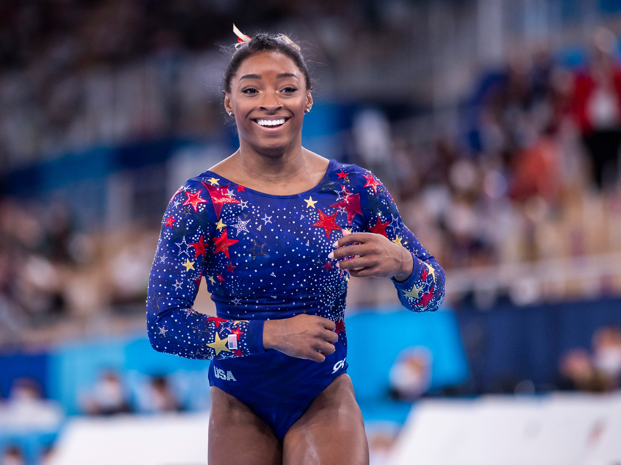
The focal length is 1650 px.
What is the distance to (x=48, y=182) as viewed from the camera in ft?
112

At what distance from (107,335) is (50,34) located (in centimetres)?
1387

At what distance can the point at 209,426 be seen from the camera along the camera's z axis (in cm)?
565

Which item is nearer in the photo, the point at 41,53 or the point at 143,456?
the point at 143,456

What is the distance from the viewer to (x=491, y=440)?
12.2m

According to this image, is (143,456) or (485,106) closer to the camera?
(143,456)

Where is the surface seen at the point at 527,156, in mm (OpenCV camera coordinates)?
(2191, -766, 16720)

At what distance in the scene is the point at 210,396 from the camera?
575 centimetres

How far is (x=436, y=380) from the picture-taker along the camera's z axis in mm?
14540

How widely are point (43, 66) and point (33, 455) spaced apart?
1633 cm

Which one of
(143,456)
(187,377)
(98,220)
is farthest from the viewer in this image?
(98,220)

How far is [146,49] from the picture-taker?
30431 millimetres

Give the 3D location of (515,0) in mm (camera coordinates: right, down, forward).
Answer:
(2849, -3230, 22991)

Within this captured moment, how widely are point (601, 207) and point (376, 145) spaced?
587 centimetres

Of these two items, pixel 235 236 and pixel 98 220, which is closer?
pixel 235 236

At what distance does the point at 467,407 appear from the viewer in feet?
42.3

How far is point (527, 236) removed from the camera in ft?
53.0

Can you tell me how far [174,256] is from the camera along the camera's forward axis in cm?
531

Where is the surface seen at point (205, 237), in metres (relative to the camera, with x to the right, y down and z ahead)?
(-0.35, 0.02, 5.44)

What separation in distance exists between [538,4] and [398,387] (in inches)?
368

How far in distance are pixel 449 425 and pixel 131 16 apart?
772 inches

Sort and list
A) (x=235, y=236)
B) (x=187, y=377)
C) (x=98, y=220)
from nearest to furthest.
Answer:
1. (x=235, y=236)
2. (x=187, y=377)
3. (x=98, y=220)

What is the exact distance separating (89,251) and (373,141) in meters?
8.89
